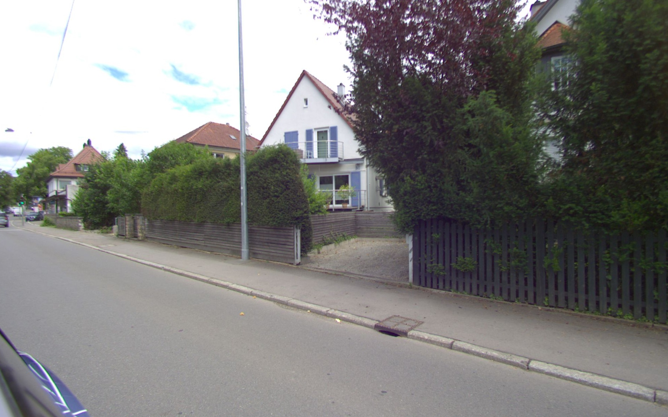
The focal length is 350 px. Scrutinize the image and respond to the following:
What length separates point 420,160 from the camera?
6.13 meters

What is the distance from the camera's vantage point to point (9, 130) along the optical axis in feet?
85.2

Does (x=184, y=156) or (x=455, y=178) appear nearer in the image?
(x=455, y=178)

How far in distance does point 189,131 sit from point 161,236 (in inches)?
1031

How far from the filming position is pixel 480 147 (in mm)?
6133

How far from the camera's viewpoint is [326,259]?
994 centimetres

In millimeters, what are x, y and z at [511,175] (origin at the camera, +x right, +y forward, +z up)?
(2569, 5122, 469)

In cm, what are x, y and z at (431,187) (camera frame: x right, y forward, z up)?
(166, 602, 35)

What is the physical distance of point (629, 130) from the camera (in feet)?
14.0

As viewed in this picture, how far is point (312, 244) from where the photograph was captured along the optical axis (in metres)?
9.33

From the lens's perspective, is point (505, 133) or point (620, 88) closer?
point (620, 88)

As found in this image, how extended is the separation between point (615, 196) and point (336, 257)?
6.65 metres

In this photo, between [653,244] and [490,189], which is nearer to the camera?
[653,244]

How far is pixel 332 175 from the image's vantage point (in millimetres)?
22568

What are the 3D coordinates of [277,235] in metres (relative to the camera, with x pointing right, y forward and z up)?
(-1.53, 9.40, -0.72)

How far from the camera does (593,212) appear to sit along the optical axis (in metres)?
4.74

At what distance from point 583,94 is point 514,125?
828 mm

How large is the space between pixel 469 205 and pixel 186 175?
10567 millimetres

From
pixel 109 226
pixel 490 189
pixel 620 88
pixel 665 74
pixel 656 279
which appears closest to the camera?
pixel 665 74

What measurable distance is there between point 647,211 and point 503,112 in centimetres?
207

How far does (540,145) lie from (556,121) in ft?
1.14

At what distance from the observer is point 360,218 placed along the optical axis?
1463cm

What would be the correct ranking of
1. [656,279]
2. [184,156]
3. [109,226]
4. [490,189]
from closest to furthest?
1. [656,279]
2. [490,189]
3. [184,156]
4. [109,226]
